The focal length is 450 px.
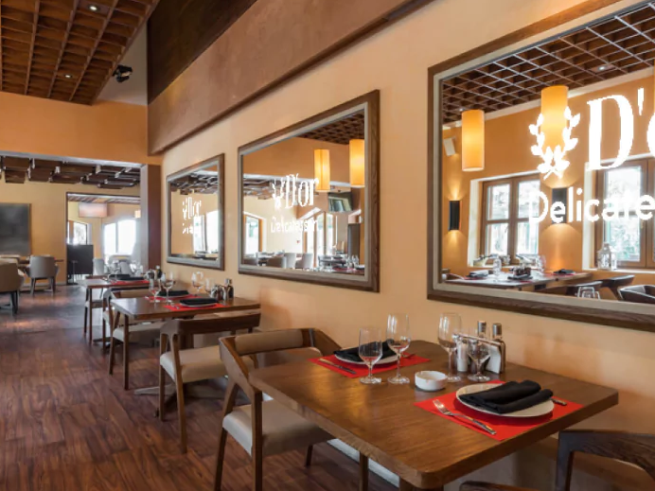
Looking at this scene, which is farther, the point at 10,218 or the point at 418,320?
the point at 10,218

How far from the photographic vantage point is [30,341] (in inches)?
251

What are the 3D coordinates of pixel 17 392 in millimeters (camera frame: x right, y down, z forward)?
(-2751, 1309, 4215)

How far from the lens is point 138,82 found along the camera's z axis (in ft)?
23.7

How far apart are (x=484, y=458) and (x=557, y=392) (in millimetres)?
541

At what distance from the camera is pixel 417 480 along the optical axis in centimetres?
107

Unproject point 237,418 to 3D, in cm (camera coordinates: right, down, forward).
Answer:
(-43, 84, 223)

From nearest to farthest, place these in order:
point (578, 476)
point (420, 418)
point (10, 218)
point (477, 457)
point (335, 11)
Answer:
point (477, 457)
point (420, 418)
point (578, 476)
point (335, 11)
point (10, 218)

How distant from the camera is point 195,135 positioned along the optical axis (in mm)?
5490

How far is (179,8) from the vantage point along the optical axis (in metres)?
5.83

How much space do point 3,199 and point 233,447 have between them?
41.4 feet

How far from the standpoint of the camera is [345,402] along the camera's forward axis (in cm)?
153

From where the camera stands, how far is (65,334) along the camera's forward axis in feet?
22.6

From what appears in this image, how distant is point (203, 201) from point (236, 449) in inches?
120

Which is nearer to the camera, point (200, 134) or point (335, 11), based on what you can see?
point (335, 11)

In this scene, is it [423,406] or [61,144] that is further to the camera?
[61,144]

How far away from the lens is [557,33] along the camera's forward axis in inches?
69.0

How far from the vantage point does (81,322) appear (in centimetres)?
802

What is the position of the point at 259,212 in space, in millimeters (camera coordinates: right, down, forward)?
(-593, -297, 4104)

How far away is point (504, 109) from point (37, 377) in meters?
4.91

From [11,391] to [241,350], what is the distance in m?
3.08

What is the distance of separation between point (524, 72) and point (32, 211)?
1408cm

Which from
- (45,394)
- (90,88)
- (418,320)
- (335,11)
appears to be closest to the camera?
(418,320)
